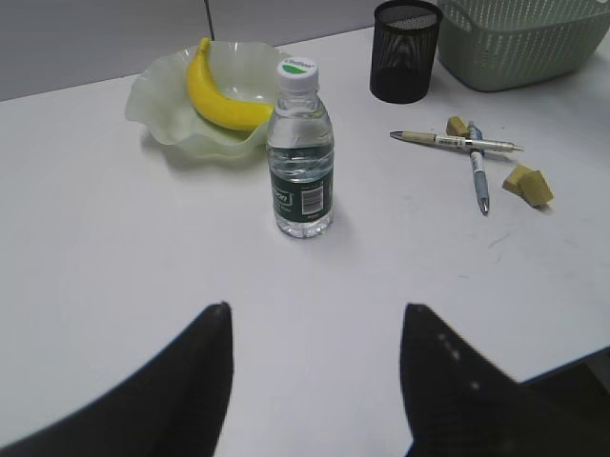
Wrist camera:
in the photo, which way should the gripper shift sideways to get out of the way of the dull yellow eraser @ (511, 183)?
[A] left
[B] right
A
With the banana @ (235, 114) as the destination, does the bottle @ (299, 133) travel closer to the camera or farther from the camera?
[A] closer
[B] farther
B
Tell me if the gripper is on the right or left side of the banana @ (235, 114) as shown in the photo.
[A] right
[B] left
A
